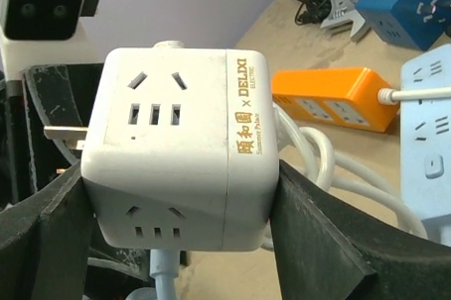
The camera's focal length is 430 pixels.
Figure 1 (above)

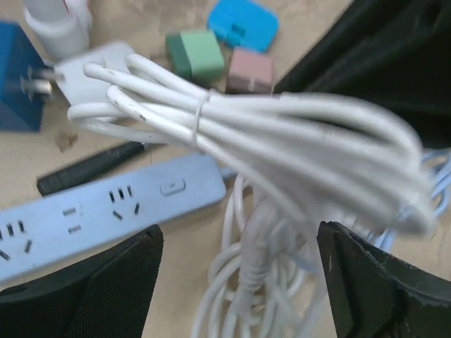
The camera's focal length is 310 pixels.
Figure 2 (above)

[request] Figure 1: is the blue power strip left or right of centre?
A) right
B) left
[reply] A
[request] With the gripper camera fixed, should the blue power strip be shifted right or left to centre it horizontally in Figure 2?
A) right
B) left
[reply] A
